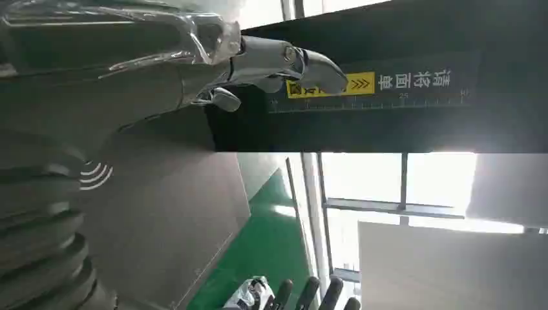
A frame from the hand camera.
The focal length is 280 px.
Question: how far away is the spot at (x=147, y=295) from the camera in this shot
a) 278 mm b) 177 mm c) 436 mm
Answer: a

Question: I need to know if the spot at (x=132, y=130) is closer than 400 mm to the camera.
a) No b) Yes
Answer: b

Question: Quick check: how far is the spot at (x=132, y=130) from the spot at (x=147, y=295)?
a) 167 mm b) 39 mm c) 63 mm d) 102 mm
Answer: a

